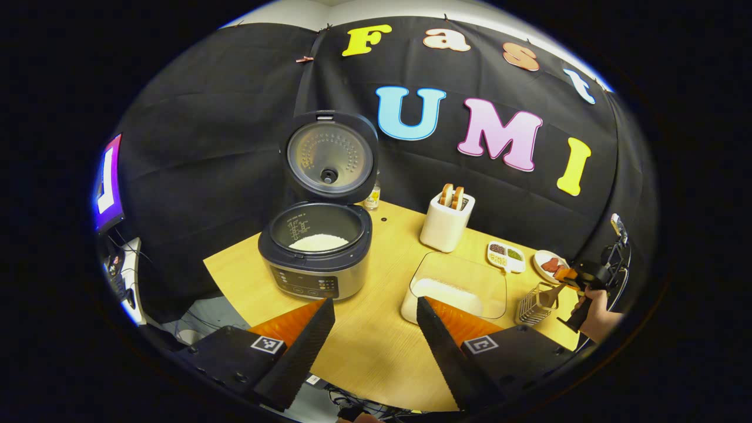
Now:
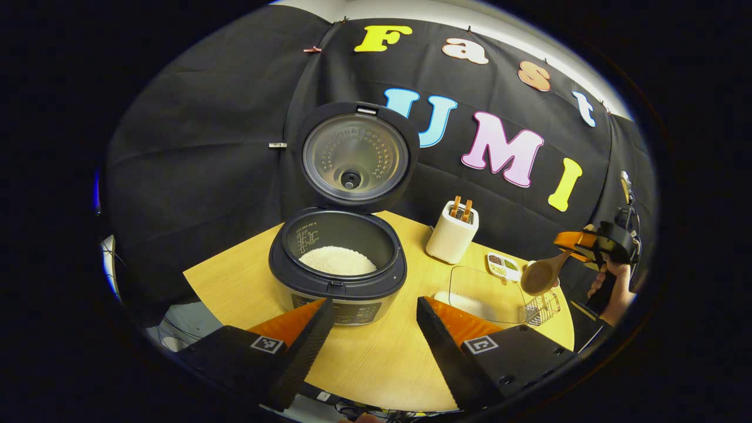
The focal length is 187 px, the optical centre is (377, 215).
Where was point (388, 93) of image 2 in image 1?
[379, 91]
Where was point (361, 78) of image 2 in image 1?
[353, 80]
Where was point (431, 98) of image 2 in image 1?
[420, 92]
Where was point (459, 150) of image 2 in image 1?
[454, 139]
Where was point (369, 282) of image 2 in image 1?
[327, 258]
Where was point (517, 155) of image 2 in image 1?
[516, 138]
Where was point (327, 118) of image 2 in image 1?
[300, 127]
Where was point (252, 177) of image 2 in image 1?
[267, 180]
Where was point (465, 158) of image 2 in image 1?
[462, 146]
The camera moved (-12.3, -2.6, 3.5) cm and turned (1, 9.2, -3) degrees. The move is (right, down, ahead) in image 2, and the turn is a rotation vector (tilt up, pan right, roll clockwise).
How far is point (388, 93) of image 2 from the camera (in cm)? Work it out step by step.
Match in image 1: (379, 91)
Lens distortion: too large to triangulate
Depth by eye ≈ 69.7 cm
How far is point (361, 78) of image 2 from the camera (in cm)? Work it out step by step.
Match in image 1: (353, 80)
Lens distortion: too large to triangulate
Depth by eye ≈ 69.4 cm
